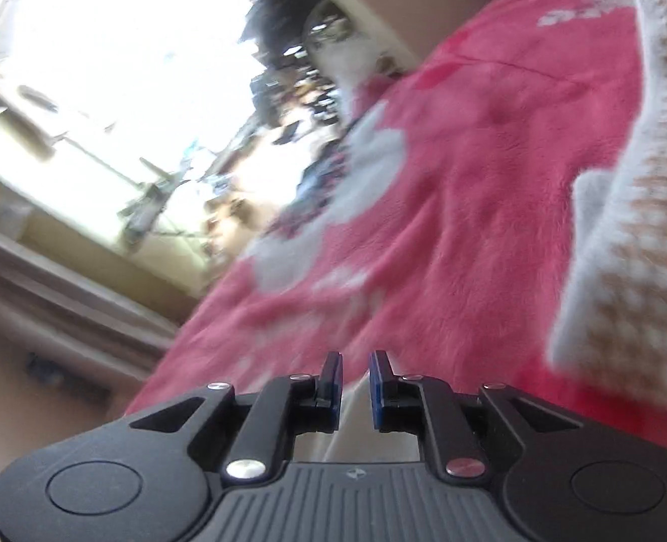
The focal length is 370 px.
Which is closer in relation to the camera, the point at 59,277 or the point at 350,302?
the point at 350,302

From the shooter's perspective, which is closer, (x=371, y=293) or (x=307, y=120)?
(x=371, y=293)

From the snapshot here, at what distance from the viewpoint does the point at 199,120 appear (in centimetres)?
258.1

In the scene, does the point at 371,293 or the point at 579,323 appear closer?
the point at 579,323

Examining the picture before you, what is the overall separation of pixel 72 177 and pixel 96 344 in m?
1.01

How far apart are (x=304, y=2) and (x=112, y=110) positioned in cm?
187.5

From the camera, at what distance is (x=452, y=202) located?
0.21 metres

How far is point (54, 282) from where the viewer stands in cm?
121.7

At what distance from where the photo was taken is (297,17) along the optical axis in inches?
53.00

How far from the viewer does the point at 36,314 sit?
1.15m

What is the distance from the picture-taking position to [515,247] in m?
0.17

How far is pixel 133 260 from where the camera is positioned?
5.418 ft

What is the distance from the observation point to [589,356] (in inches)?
4.41

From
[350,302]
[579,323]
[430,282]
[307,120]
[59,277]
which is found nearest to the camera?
[579,323]

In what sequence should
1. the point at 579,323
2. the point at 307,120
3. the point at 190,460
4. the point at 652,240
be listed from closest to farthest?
the point at 190,460 < the point at 652,240 < the point at 579,323 < the point at 307,120

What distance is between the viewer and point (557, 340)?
123mm

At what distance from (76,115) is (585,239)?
2713mm

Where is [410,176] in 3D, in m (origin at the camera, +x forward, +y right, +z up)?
(0.247, 0.052, 0.064)

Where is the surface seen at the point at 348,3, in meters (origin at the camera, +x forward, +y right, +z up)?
(1.110, 0.040, 0.967)

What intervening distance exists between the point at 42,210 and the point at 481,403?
1.93 m

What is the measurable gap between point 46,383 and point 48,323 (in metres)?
0.24

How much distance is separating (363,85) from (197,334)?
1260mm

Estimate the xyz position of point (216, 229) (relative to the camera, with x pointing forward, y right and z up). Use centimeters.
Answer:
(231.3, -75.0, 26.1)
